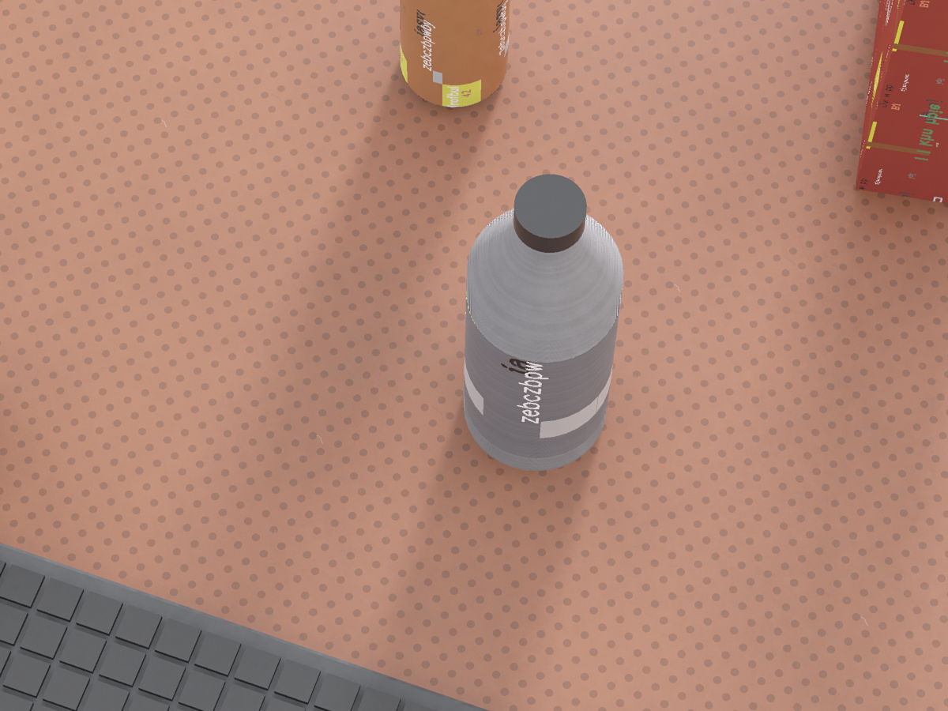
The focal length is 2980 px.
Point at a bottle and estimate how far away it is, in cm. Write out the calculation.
Pixel: (540, 328)
Opposite edges: (465, 319), (617, 325)
Size in the image = √((617 − 465)² + (325 − 319)²) = 152 px
Real size ≈ 6.6 cm
Depth = focal length × real size ÷ size in the image = 2980 × 6.6 ÷ 152 = 129.4 cm
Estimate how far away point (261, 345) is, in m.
1.413
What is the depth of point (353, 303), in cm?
142.3
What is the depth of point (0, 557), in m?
1.349
